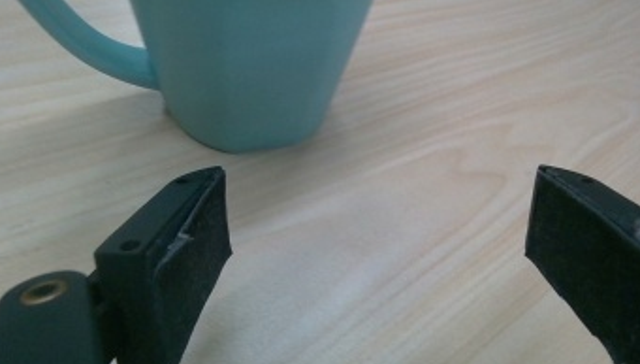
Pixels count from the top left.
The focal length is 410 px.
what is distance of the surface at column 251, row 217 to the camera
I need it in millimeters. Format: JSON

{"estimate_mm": 151}

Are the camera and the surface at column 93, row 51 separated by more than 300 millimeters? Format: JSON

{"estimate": false}

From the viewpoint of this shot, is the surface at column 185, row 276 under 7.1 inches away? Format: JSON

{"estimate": true}

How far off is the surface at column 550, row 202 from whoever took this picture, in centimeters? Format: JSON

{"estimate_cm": 9}

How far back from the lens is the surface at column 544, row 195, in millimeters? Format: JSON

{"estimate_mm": 87}

